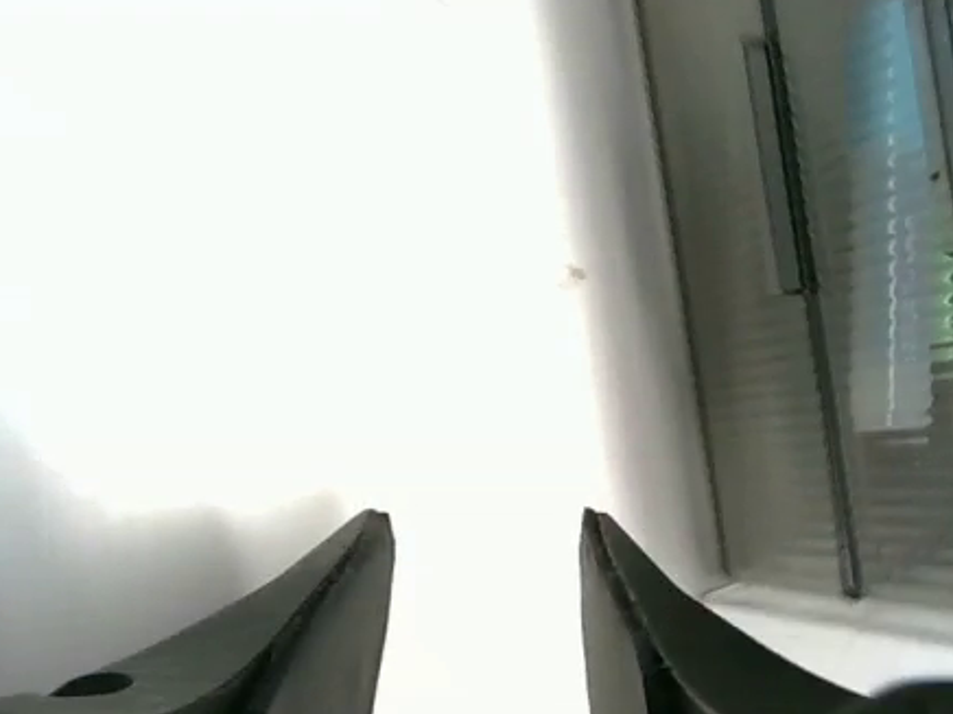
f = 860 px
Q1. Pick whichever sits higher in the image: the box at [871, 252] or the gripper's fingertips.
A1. the box at [871, 252]

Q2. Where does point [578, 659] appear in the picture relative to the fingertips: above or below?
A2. below

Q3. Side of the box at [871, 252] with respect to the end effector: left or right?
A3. right

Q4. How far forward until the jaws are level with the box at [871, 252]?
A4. 0.083 m

